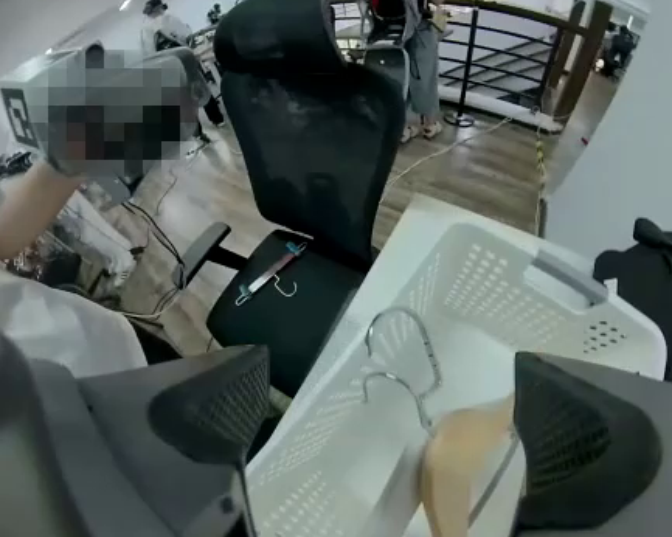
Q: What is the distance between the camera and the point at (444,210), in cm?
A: 45.1 cm
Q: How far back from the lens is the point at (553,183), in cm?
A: 109.2 cm
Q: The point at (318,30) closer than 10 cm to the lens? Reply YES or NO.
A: NO
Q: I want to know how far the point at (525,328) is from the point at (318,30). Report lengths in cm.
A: 50.8 cm
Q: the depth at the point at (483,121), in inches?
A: 65.8 in
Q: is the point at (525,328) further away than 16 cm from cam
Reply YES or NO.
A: YES
